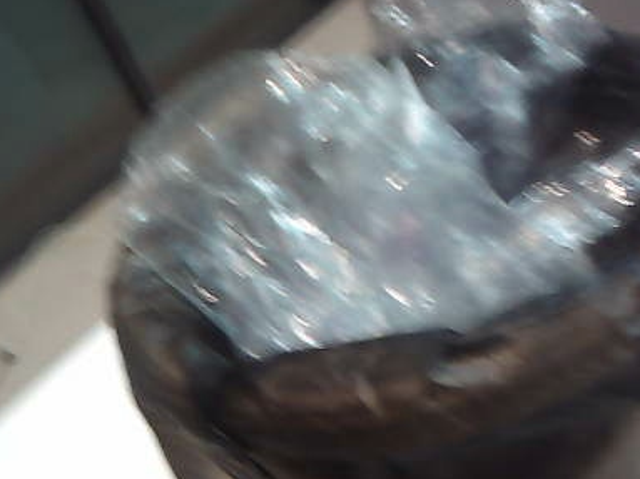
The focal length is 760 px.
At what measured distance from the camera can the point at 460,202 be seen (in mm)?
265

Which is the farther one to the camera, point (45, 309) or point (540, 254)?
point (45, 309)

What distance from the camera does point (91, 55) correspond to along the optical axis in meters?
2.722

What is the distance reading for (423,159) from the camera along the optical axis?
28.0cm

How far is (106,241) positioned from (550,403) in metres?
2.401

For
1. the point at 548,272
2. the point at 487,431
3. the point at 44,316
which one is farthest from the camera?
the point at 44,316

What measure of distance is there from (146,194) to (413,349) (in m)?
0.117

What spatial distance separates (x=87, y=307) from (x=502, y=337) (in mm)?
2137

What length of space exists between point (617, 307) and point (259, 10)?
321.3 cm

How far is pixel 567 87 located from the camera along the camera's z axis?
0.950ft

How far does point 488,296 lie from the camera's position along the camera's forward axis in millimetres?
243

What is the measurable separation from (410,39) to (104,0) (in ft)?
8.630

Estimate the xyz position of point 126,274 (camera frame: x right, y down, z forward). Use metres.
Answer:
(-0.078, 0.014, 0.300)

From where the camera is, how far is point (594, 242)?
0.245 metres

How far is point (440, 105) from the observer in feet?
1.015

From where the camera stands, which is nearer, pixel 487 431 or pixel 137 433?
pixel 487 431

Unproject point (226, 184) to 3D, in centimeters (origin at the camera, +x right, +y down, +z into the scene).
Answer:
(-3.3, -2.0, 26.9)

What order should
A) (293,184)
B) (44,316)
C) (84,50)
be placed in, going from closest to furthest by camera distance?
(293,184) < (44,316) < (84,50)

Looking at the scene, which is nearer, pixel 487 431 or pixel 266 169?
pixel 487 431

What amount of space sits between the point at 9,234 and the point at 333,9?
1694 millimetres

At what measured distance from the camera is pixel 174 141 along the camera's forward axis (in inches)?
10.19

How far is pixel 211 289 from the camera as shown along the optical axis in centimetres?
27.4

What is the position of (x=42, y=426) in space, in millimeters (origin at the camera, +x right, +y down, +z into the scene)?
(-259, 175, 687)
